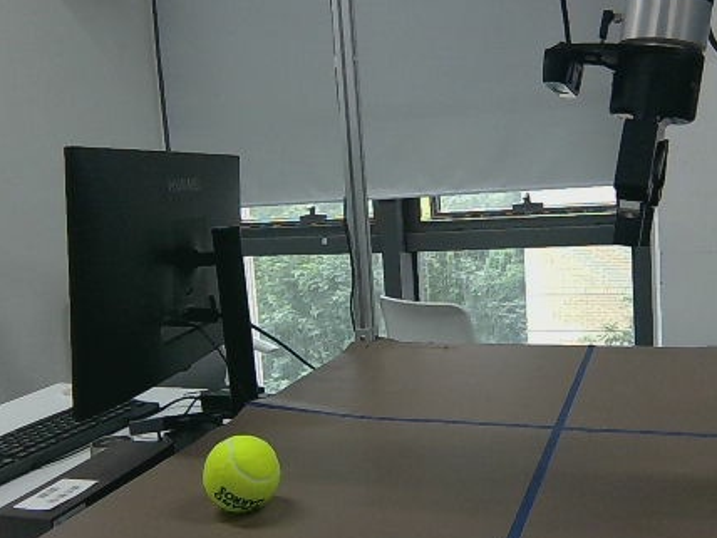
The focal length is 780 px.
> Which sits further from the lens, the surface at (617, 389) or the surface at (211, 290)?
the surface at (211, 290)
> Which sits further from the lens, the surface at (342, 76) or the surface at (434, 401)?
the surface at (342, 76)
> Which sits further from the lens, the surface at (300, 403) or the surface at (419, 331)?
the surface at (419, 331)
> Are the camera and the surface at (92, 331) separated by more than 40 centimetres? (Y/N)
Y
> Calculate the distance from the surface at (617, 389) to the surface at (342, 76).
approximately 70.4 centimetres
> Any idea how far the surface at (211, 290) is from the surface at (92, 331)?
approximately 31.0 centimetres
